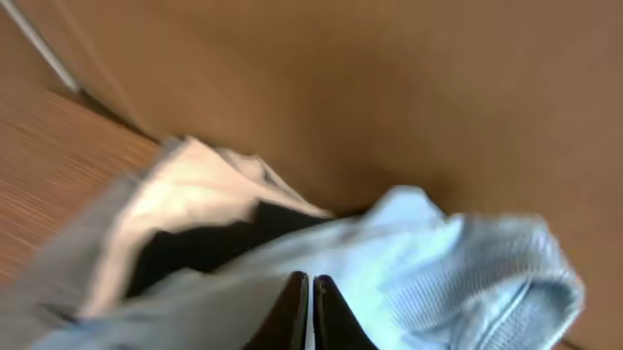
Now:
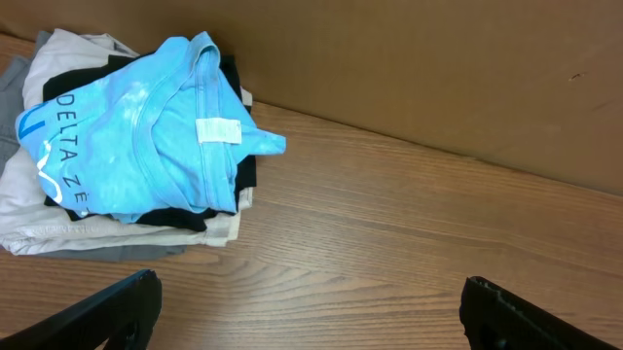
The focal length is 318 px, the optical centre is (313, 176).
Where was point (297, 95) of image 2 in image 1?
hidden
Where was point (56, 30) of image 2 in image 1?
[190, 140]
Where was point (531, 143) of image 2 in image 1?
out of view
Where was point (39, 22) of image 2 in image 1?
[172, 125]
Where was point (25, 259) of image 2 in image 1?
out of view
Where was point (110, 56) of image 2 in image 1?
[262, 204]
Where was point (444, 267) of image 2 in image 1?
out of view
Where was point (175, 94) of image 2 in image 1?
out of view
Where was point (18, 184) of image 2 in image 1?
out of view
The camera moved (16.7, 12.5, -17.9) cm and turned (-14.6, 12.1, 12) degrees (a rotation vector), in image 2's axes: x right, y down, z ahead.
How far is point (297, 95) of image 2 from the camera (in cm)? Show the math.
Match in image 1: hidden, so can't triangulate
Depth ≈ 49.2 cm
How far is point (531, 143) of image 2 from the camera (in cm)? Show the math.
Match in image 1: out of view, so can't triangulate
Depth ≈ 53.8 cm
